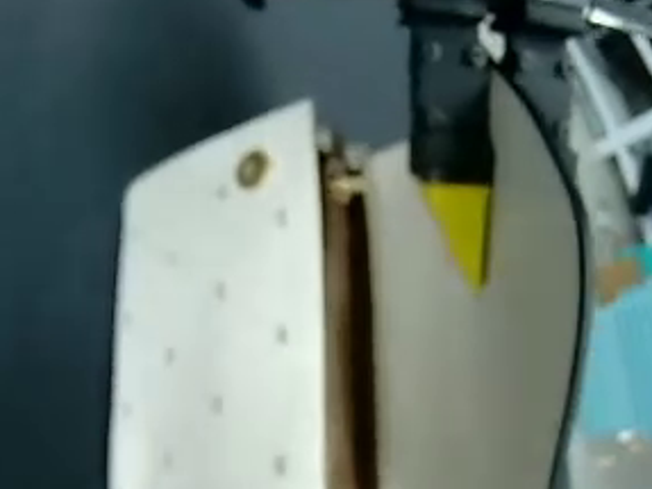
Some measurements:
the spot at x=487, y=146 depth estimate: 146 millimetres.
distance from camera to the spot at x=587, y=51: 3096 millimetres.
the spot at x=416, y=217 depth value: 190 millimetres.
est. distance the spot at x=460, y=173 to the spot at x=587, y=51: 3824 millimetres.
